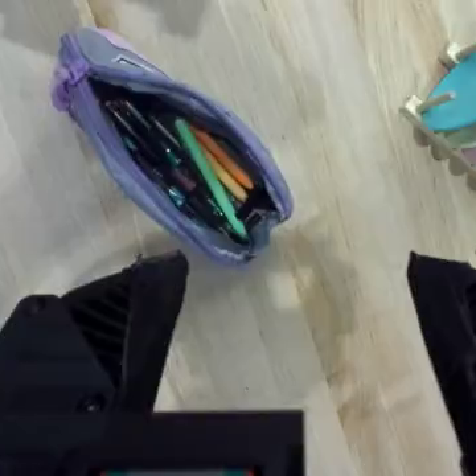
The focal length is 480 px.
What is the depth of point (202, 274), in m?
0.435
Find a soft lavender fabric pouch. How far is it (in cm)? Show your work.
Pixel: (98, 57)
Edges: (59, 58), (271, 229)
Span in the image = √((271 - 59)² + (229 - 58)²) = 272 px
Physical span ≈ 19.8 cm
Distance from the camera = focal length · physical span / span in the image = 480 · 19.8 / 272 = 34.9 cm
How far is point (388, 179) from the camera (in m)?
0.476
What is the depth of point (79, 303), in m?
0.165
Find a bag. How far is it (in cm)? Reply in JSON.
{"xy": [168, 138], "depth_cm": 39.3}
